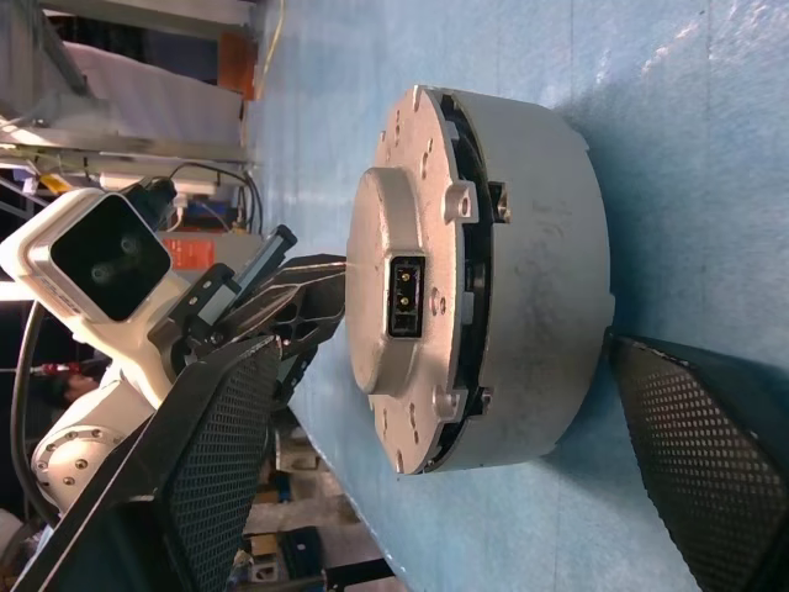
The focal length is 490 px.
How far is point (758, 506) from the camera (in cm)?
6.1
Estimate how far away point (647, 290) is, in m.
0.100
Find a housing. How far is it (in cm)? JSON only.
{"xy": [541, 273], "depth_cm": 9.1}
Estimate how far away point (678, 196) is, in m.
0.094
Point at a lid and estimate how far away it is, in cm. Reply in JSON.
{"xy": [396, 296], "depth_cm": 9.4}
